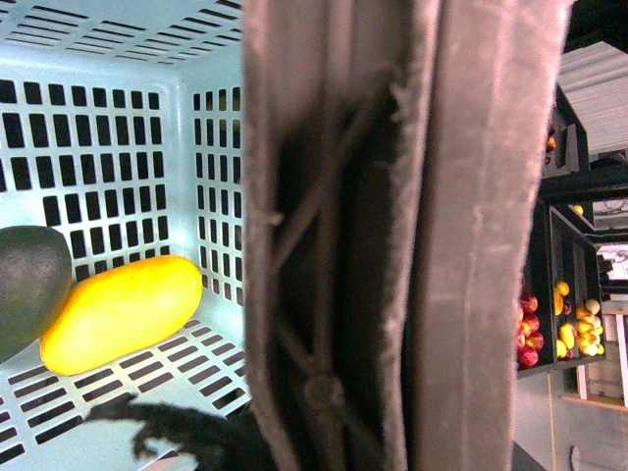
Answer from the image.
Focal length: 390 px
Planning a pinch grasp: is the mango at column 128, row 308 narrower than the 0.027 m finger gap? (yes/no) no
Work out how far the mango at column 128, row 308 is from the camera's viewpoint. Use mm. 274 mm
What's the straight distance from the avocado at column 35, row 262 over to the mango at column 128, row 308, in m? 0.070 m
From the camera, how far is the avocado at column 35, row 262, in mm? 219 mm
